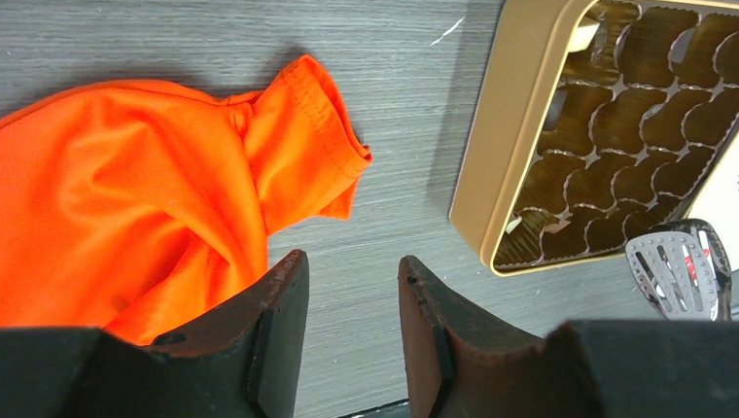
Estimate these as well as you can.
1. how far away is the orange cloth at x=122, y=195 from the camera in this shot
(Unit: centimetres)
20.8 cm
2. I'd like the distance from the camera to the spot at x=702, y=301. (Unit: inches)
11.5 in
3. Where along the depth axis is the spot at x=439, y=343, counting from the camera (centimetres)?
7.2 cm
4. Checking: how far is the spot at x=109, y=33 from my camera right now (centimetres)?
18.4 cm
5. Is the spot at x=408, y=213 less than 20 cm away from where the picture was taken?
no
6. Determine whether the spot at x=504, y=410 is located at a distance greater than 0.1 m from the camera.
no
